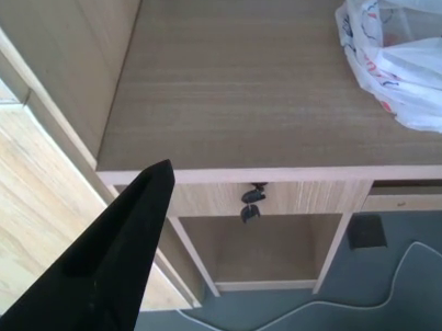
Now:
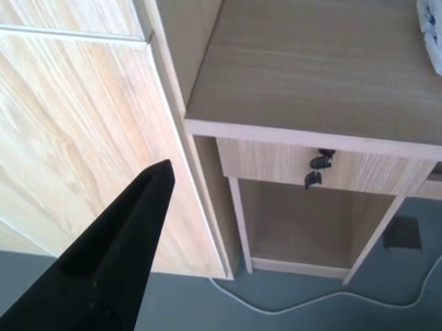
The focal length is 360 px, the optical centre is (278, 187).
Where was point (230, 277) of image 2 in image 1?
[197, 305]
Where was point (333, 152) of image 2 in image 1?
[265, 184]
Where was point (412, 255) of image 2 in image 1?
[378, 254]
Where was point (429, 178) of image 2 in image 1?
[370, 193]
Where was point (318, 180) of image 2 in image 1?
[255, 212]
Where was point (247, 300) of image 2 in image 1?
[218, 325]
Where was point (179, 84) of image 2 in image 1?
[80, 137]
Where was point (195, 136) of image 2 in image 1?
[116, 186]
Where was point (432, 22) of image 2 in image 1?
[350, 34]
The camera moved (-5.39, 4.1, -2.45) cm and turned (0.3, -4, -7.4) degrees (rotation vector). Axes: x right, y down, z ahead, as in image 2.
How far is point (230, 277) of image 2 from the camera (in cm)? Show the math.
In image 1: (197, 305)
Lens distortion: small
With the camera's turn undone = (197, 305) rotated by (-0.3, 4, 7.4) degrees = (208, 296)
Shift in x = 208 − 230 = -22 px
Pixels from centre = 208 − 278 = -70 px
Depth = (focal length × move right − pixels from centre × move ahead) ÷ shift = (360 × (-5.39) − (-70) × (-2.45)) ÷ (-22) = (-1940.4 − 171.5) ÷ (-22) = -2111.9 ÷ (-22) = 96.0 cm
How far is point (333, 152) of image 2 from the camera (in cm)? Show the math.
In image 1: (265, 184)
Lens distortion: small
With the camera's turn undone = (265, 184) rotated by (-0.3, 4, 7.4) degrees = (290, 186)
Shift in x = 290 − 333 = -43 px
Pixels from centre = 290 − 278 = 12 px
Depth = (focal length × move right − pixels from centre × move ahead) ÷ shift = (360 × (-5.39) − 12 × (-2.45)) ÷ (-43) = (-1940.4 − (-29.4)) ÷ (-43) = -1911 ÷ (-43) = 44.4 cm
